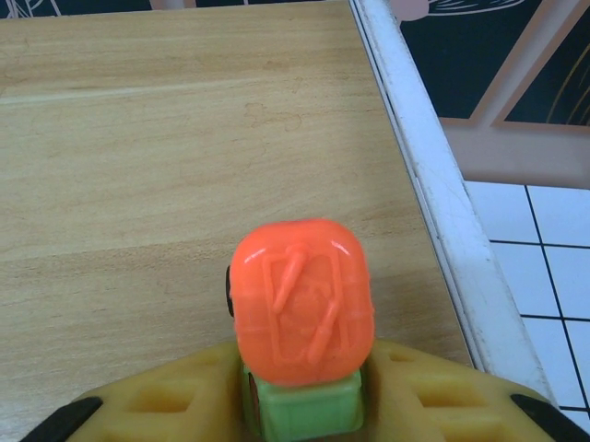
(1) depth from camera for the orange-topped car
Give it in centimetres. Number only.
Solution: 6.6
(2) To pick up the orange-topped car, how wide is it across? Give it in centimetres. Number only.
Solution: 2.6
